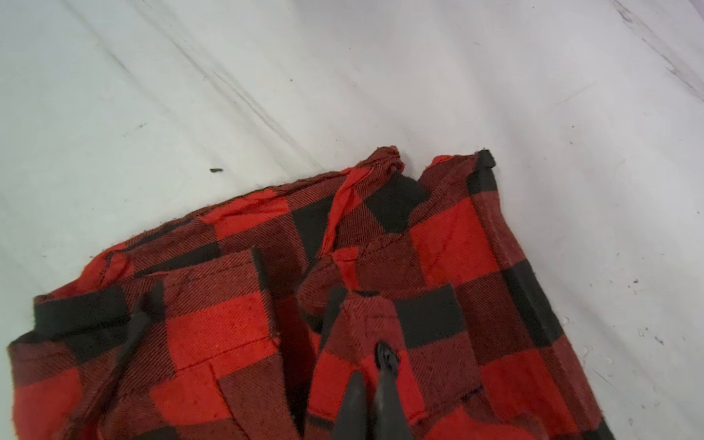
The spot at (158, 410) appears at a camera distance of 139 mm.
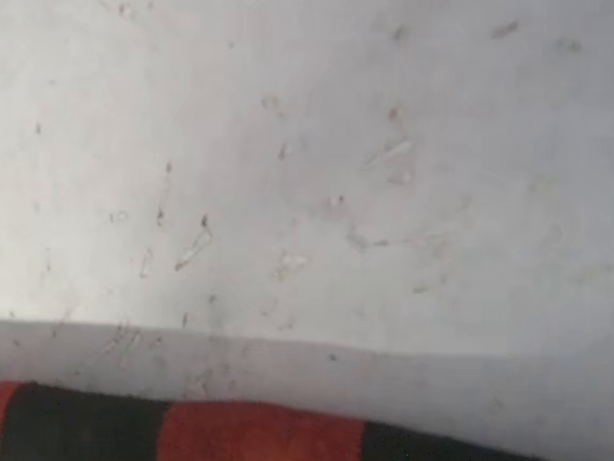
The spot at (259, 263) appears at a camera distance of 103 mm.
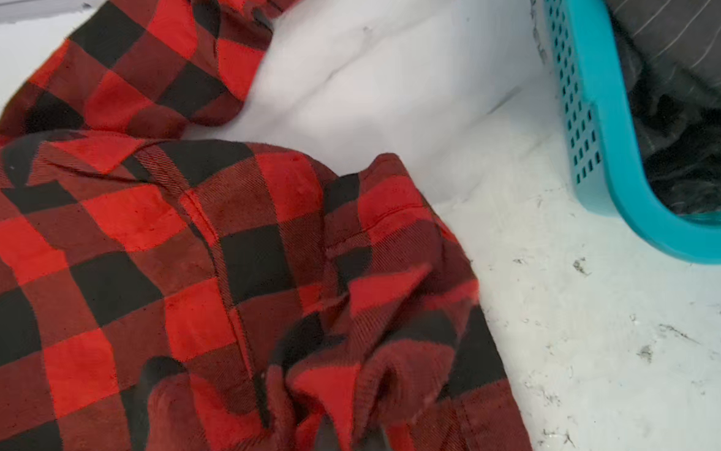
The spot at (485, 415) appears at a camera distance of 221 mm.
